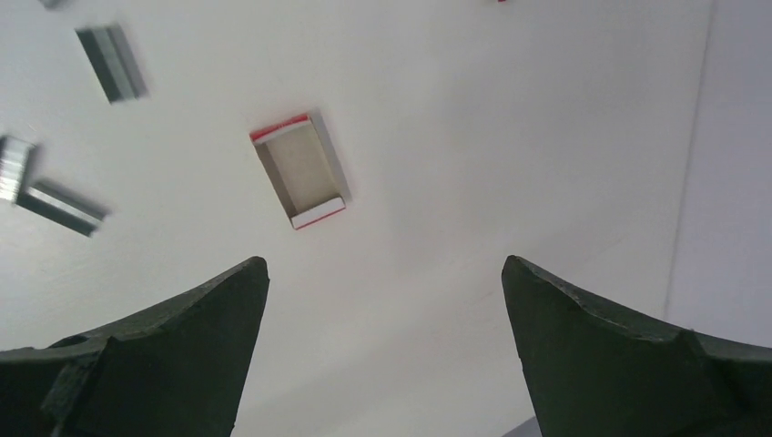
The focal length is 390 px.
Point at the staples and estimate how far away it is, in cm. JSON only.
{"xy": [112, 62], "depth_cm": 19.5}
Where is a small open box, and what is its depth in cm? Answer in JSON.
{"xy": [301, 169], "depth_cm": 25.7}
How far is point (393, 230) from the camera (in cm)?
30.6
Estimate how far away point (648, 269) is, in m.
0.477
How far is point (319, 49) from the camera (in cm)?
23.1
